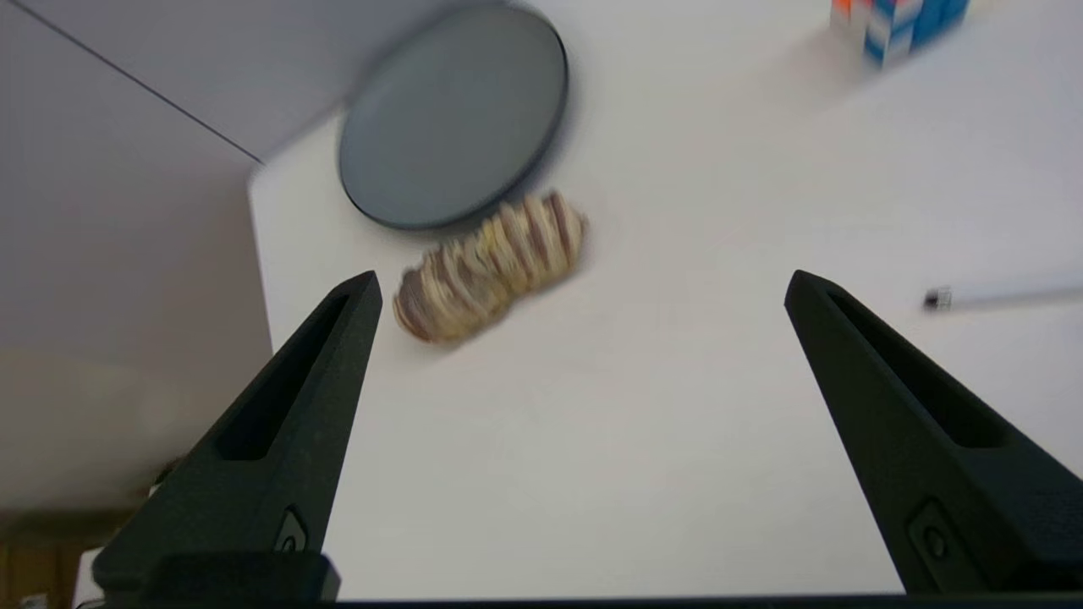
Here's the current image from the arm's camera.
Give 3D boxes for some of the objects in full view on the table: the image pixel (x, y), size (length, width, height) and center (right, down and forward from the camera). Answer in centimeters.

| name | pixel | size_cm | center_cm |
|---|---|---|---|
| striped bread roll | [459, 288] | [14.5, 5.4, 4.5] | [-3.4, -2.2, 39.3] |
| gray plate | [456, 117] | [21.1, 20.2, 2.4] | [-7.7, -15.9, 47.6] |

